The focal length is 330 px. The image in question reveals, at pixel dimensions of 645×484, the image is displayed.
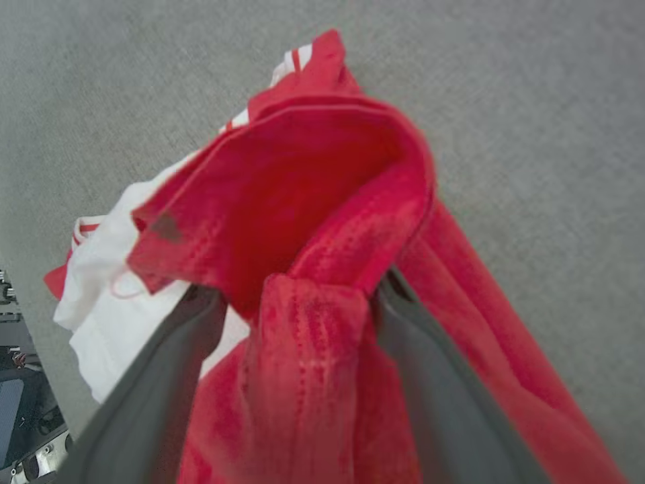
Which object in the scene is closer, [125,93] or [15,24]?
[125,93]

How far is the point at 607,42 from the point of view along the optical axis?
147 mm

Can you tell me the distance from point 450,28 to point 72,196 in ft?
0.711

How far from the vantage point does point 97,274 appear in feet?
0.454

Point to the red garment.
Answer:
[302, 189]

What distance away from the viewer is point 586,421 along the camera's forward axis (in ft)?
0.374

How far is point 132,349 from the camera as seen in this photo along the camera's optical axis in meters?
0.134

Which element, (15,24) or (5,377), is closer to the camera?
(15,24)

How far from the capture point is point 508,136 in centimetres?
14.1

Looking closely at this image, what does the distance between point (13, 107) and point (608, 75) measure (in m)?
0.339

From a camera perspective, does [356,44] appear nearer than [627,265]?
No

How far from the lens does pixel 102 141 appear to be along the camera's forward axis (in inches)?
6.92

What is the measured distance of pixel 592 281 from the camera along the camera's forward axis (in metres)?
0.125

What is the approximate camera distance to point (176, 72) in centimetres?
17.4

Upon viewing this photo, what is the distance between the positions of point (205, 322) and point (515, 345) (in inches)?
4.18

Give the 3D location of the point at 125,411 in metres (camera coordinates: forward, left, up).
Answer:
(0.056, 0.035, -0.030)

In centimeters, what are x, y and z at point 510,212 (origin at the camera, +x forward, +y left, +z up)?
(13.4, -7.3, 1.2)

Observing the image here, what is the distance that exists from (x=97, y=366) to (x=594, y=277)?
20.4 centimetres
